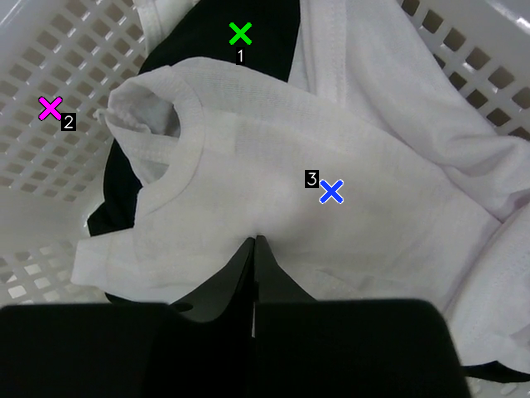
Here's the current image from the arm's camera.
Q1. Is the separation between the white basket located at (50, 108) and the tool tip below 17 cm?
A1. Yes.

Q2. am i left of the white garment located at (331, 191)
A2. Yes.

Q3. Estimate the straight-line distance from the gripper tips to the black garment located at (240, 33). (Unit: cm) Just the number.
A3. 9

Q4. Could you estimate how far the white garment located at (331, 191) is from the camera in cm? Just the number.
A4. 14

